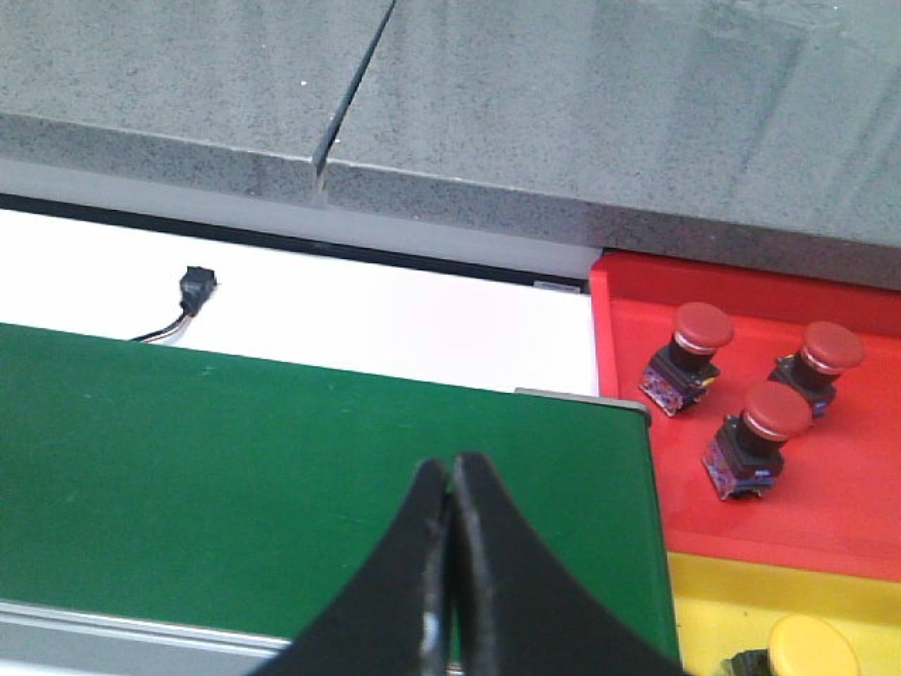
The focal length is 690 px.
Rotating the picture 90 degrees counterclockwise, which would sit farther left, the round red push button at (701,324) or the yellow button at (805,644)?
The round red push button.
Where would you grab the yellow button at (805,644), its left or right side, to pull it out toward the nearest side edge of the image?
Right.
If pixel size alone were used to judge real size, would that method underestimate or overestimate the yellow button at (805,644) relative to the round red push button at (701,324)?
Overestimate.
